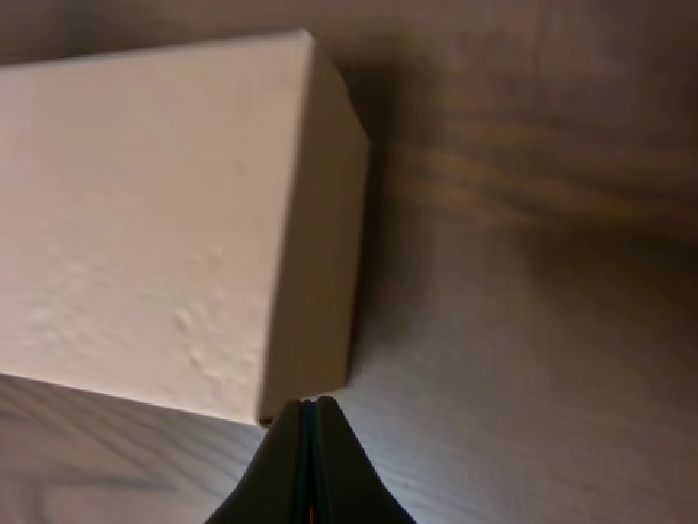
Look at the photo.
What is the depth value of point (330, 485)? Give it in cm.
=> About 6.2cm.
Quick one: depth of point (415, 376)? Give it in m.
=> About 0.234m.
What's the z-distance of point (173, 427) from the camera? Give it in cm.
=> About 26.2cm.
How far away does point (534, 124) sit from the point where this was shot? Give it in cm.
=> About 24.2cm.
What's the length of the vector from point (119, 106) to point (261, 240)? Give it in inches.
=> About 3.5in.
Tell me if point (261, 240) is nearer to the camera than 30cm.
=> Yes.
